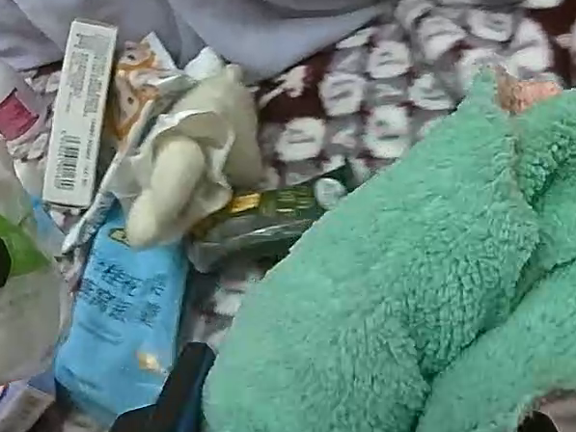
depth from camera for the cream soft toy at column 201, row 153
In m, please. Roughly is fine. Its depth is about 0.24 m.
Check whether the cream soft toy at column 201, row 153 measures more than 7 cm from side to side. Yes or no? No
